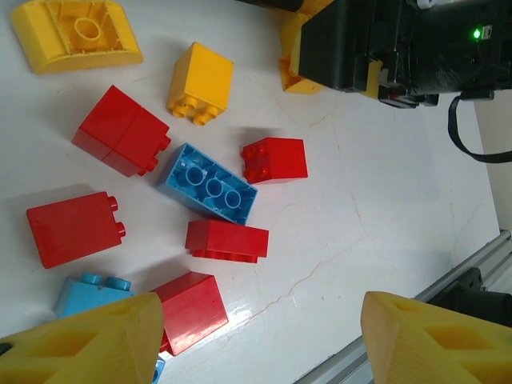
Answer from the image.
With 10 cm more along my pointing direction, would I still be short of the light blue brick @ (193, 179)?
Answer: yep
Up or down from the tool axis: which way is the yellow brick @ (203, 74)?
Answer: up
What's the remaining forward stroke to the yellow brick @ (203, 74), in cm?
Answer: 15.1 cm
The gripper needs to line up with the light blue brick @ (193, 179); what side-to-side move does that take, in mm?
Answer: 45 mm left
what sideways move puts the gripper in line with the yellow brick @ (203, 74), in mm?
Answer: 38 mm left
